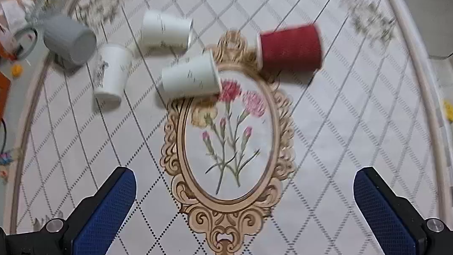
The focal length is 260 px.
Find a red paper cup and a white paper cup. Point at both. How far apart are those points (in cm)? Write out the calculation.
Red paper cup: at (294, 48), depth ≈ 41.5 cm
White paper cup: at (194, 77), depth ≈ 39.1 cm
Offset across the image ≈ 16.5 cm
Depth offset = 41.5 − 39.1 = 2.4 cm
Total distance = √(offset across the image² + depth offset²) = √(16.5² + 2.4²) = 16.7 cm
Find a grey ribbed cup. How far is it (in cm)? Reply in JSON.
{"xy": [67, 37], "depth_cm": 39.5}
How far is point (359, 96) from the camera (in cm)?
45.7
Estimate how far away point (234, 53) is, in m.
0.481
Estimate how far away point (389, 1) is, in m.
0.593
